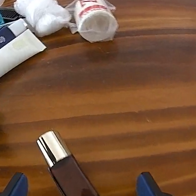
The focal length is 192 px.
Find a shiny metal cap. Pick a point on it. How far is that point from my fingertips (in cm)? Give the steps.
Where the fingertips would meet: pixel (83, 178), depth ≈ 12.9 cm
Shiny metal cap: pixel (53, 147), depth ≈ 12.9 cm
Ahead = object depth - fingertip depth = 12.9 - 12.9 = 0.0 cm
Right of the fingertips ≈ -2.0 cm
Down from the fingertips ≈ -2.1 cm
Distance = sqrt(ahead^2 + right^2 + down^2) = sqrt(0.0^2 + (-2.0)^2 + (-2.1)^2) = 2.9 cm
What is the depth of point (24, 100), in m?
0.171
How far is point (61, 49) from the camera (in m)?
0.189
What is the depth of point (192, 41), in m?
0.169
